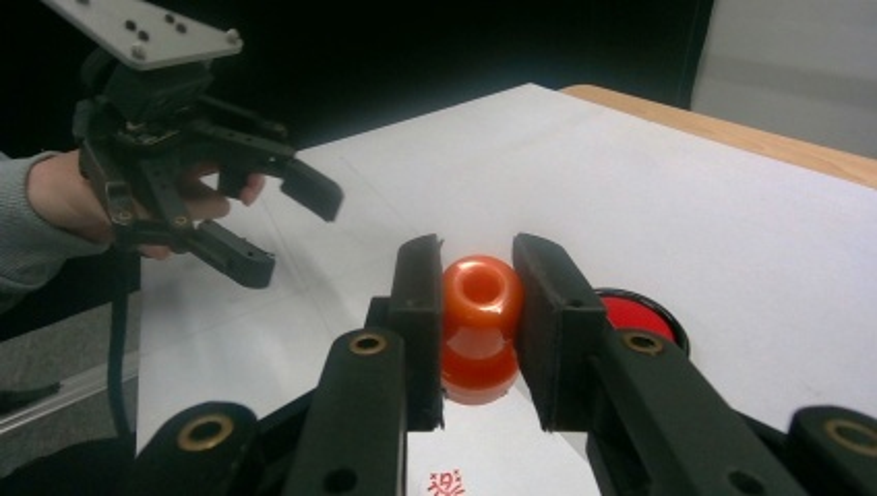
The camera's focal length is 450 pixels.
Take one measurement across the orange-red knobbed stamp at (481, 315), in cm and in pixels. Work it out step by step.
Real size ≈ 3.3 cm
Opposite edges: (479, 404), (483, 257)
Size in pixels = sqrt((483 - 479)^2 + (404 - 257)^2) = 147 px
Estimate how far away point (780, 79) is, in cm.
138.1
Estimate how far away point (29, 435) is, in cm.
110.3
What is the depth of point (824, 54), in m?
1.270
